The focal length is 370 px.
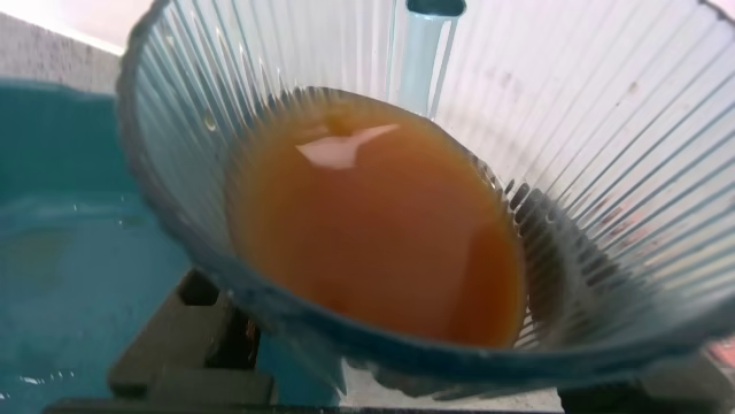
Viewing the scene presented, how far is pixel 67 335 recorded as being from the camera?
21.0 cm

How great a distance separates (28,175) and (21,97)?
5.3cm

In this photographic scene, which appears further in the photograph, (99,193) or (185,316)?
(99,193)

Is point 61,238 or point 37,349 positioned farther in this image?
point 61,238

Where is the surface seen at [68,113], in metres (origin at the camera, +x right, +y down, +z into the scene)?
(-0.158, -0.052, 0.197)

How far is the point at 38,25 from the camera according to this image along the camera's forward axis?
0.266 metres

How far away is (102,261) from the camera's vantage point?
232 millimetres

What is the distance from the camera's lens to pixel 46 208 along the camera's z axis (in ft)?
0.722

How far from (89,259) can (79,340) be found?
0.048m

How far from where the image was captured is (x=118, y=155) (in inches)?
9.04

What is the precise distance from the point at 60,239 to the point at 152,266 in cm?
5.2

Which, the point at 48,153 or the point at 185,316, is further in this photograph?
the point at 48,153

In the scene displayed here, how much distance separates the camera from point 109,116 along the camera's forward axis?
8.14 inches

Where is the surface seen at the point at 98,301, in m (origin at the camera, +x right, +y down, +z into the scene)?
(-0.161, 0.055, 0.223)

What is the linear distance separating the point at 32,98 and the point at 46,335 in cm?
12.7

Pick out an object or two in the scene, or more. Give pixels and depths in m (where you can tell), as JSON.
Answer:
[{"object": "cup", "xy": [574, 150]}, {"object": "liquid", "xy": [379, 230]}, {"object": "tub", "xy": [69, 265], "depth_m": 0.222}]

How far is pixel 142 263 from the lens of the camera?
9.59 inches

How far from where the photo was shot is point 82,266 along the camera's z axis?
0.225m
